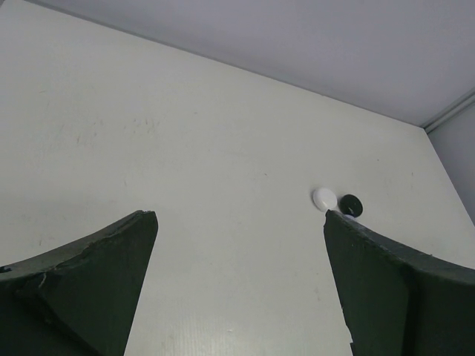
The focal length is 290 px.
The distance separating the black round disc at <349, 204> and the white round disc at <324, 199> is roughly 2.4 inches.
